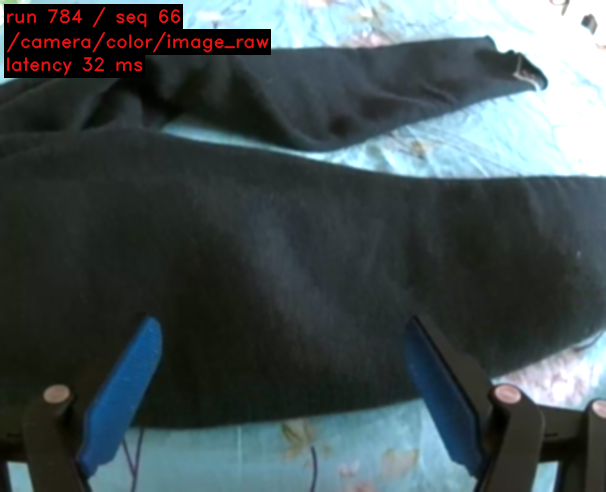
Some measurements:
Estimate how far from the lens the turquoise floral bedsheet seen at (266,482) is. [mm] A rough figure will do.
About 127 mm.

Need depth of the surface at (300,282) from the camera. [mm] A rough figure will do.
Roughly 168 mm from the viewpoint.

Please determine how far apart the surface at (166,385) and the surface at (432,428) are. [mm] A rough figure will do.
Estimated: 117 mm.

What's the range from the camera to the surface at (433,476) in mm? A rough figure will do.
133 mm from the camera.

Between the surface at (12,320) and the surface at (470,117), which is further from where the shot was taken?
The surface at (470,117) is the farther one.

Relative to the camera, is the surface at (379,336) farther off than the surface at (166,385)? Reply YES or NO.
YES

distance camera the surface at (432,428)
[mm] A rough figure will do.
The surface at (432,428) sits about 146 mm away.

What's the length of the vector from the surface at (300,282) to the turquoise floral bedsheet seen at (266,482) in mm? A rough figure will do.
Roughly 90 mm in a straight line.

